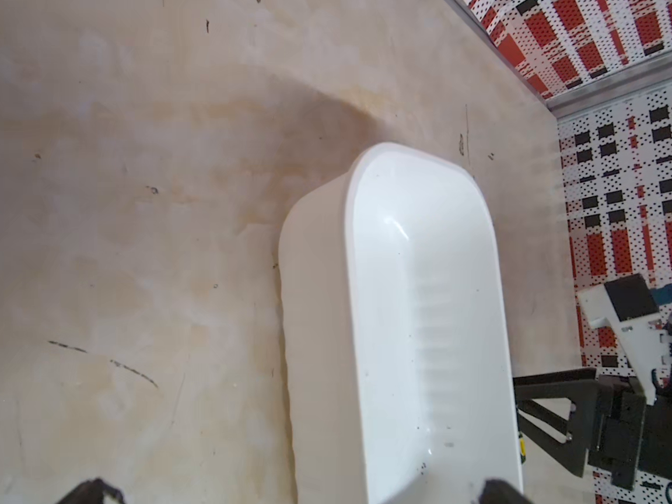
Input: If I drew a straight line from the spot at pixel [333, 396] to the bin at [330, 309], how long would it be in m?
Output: The real-world distance between the spot at pixel [333, 396] and the bin at [330, 309] is approximately 0.038 m.
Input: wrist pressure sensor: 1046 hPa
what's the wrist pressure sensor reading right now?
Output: 1046 hPa
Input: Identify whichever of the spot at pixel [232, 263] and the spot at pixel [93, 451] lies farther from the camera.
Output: Out of the spot at pixel [232, 263] and the spot at pixel [93, 451], the one further from the camera is the spot at pixel [232, 263].
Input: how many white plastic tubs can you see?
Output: there's one white plastic tub.
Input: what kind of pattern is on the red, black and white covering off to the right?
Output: checkered
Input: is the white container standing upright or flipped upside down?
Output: upright, open side up
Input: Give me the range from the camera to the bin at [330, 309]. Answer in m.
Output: From the viewpoint of this photo, the bin at [330, 309] is 0.183 m away.
